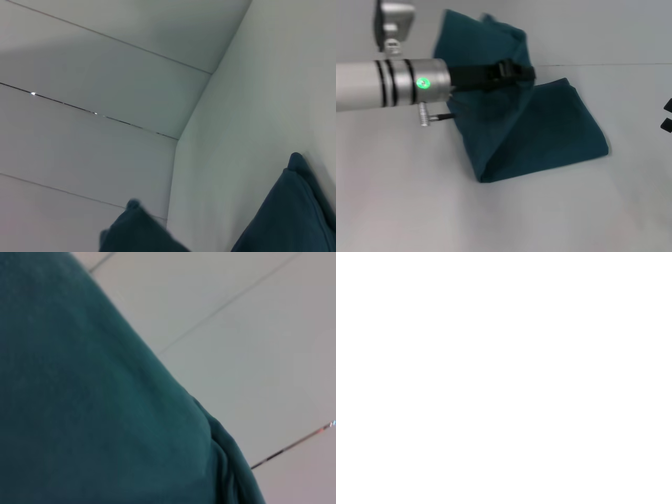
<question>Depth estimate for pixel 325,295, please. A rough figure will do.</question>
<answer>around 0.72m</answer>
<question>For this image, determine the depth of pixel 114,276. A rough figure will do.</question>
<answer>around 0.99m</answer>
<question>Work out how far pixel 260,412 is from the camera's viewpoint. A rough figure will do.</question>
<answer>around 0.72m</answer>
